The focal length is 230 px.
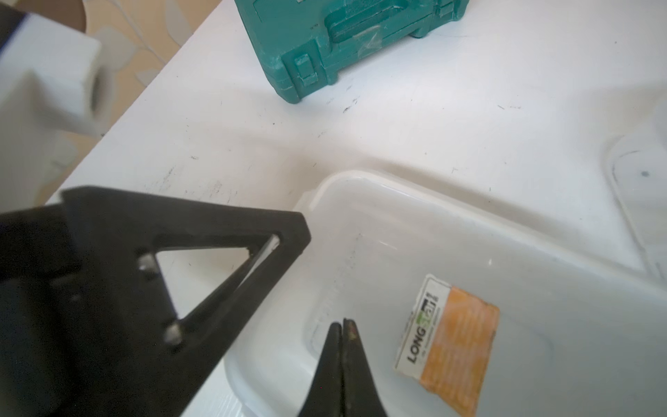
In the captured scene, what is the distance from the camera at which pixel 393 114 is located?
23.8 cm

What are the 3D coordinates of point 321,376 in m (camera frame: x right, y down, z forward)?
(-0.005, 0.047, 0.069)

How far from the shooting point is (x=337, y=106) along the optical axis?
10.04 inches

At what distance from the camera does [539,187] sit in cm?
18.4

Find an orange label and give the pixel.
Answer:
(453,346)

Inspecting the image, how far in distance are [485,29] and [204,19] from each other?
474mm

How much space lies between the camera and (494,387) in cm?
14.1

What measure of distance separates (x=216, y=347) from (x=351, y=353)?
1.79 inches

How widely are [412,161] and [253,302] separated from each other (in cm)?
17.2

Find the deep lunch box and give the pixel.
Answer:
[469,235]

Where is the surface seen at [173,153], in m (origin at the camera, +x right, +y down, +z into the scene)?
(-0.192, -0.056, 0.271)

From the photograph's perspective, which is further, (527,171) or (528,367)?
(527,171)

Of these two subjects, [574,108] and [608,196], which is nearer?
[608,196]

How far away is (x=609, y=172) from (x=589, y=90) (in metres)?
0.083

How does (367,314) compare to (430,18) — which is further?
(430,18)

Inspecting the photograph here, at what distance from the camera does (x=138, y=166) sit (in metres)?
0.272

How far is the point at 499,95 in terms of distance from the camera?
8.91 inches

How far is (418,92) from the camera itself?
24.4cm

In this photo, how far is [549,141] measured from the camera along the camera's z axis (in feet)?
0.650
